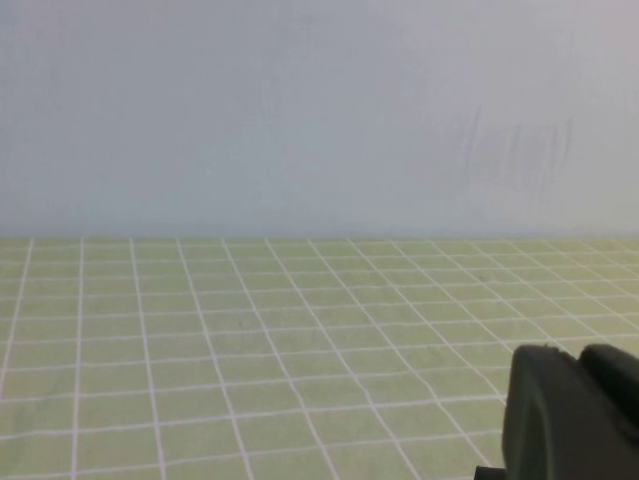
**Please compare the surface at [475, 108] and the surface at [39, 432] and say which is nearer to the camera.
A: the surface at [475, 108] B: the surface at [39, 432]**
B

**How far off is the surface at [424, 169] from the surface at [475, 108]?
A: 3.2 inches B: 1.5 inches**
A

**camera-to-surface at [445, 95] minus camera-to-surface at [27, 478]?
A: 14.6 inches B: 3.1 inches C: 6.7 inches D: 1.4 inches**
A

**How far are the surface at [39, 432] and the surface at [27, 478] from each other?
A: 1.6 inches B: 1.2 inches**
A

